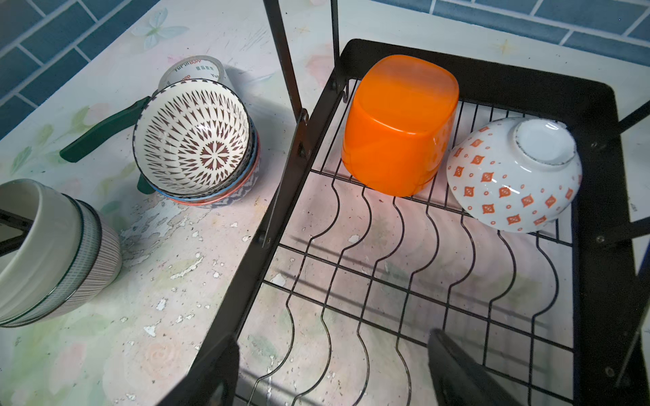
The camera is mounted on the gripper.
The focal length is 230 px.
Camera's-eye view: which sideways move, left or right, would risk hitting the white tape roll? left
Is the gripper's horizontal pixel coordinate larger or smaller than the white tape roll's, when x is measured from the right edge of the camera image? smaller
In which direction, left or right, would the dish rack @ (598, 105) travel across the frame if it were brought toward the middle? left
